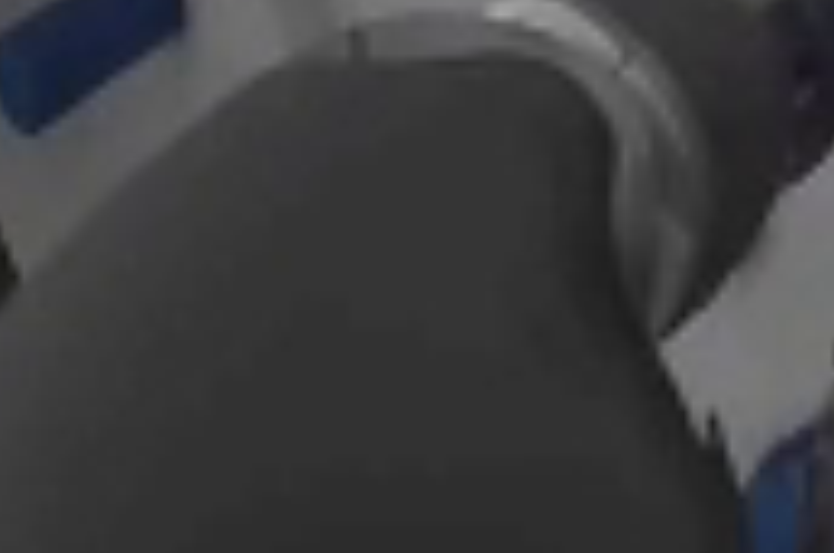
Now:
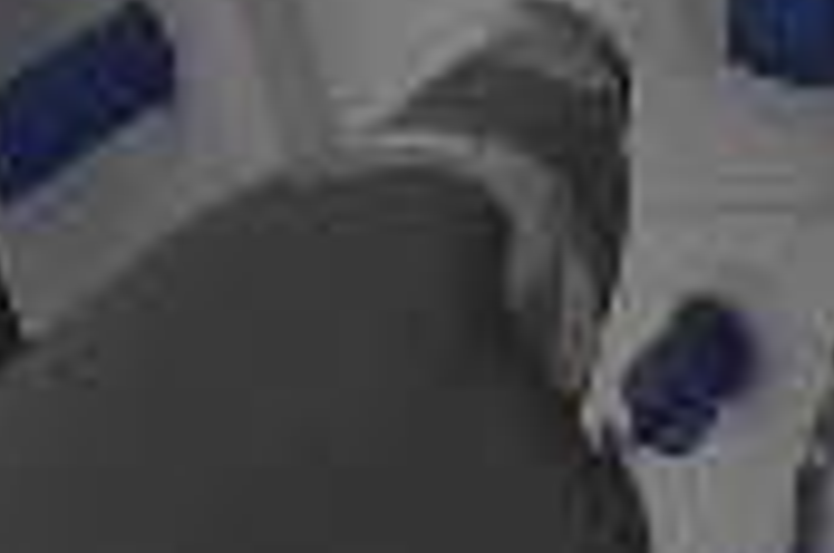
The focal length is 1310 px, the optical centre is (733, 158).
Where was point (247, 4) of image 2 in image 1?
out of view
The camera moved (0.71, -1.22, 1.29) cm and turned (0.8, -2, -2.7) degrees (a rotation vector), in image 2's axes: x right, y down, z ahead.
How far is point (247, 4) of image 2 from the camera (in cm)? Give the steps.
Same point in image 1: out of view, so can't triangulate
Estimated depth ≈ 20.8 cm
